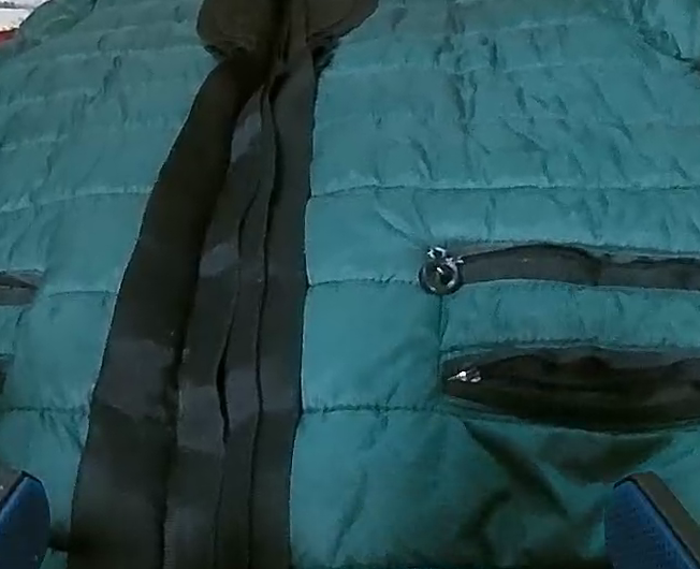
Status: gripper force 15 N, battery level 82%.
Query: Out of the dark green quilted jacket at (525, 172) and pixel (696, 378), which one is the farther away?
Result: dark green quilted jacket at (525, 172)
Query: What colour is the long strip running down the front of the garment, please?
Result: Black
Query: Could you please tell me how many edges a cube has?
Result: Twelve edges
Query: does the camera sit more than 30 cm from pixel (104, 541)
Return a boolean.
Result: false
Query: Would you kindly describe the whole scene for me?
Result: A padded, quilted teal jacket fills most of the view, with a dark strip running down its front and zipped pockets at the side. Two blue and black gripper fingers show at the lower corners.
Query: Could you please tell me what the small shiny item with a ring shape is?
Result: A zip pull
Query: hey which is further back, pixel (75, 304) or pixel (578, 409)
Result: pixel (75, 304)
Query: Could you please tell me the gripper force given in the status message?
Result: The gripper force is 15 N.
